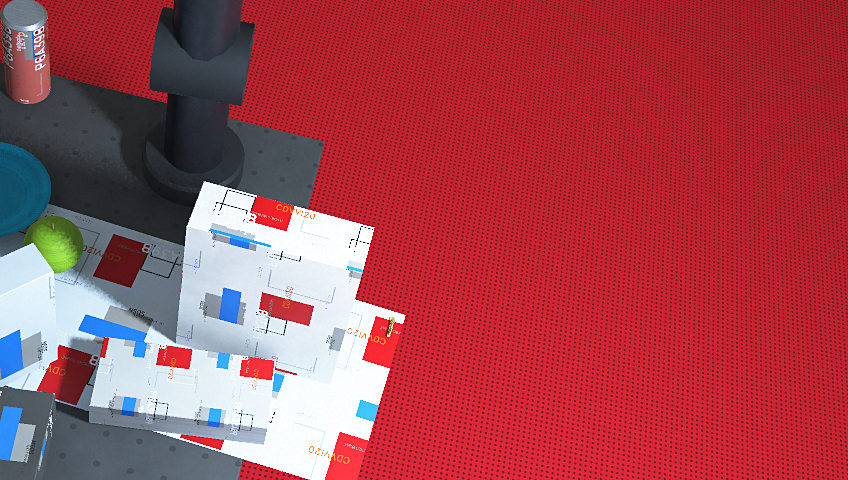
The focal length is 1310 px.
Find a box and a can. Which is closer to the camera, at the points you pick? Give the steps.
Box: at (182, 391), depth ≈ 137.8 cm
Can: at (25, 50), depth ≈ 153.0 cm
Comparison: 137.8 < 153.0
Answer: box
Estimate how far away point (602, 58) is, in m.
2.76
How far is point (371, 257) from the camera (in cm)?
233.7
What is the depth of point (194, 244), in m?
1.30
